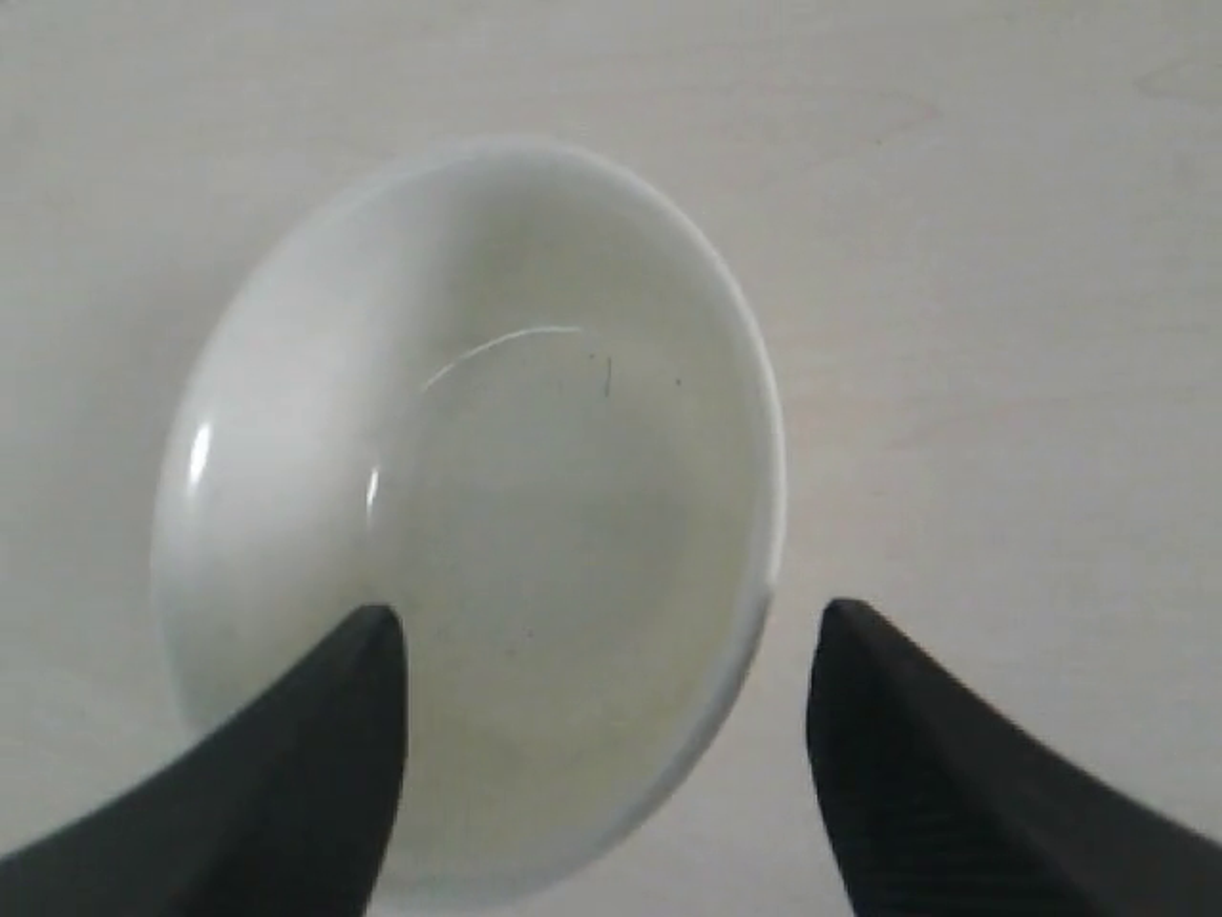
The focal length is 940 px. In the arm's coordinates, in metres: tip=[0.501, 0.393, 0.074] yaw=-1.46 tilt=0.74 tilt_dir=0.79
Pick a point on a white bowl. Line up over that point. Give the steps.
White bowl: pixel (482, 409)
Going straight down, the gripper lands at: (771, 652)
Gap right in the image ≈ -0.068 m
Gap up in the image ≈ 0.052 m
Image right, in the arm's axes = (cos(yaw), sin(yaw)) = (cos(-1.46), sin(-1.46)) = (0.111, -0.994)
Image up, in the arm's axes = (-sin(yaw), cos(yaw)) = (0.994, 0.111)
Move = gap right × image right + gap up × image up = -0.068 × (0.111, -0.994) + 0.052 × (0.994, 0.111) = (0.044, 0.073) m
New position = tip + move = (0.501, 0.393) + (0.044, 0.073) = (0.545, 0.466) m
Distance to move = √(0.044² + 0.073²) = 0.085 m
Lined up to begin with (within 0.02 m)? 0.085 ≥ 0.02, so no
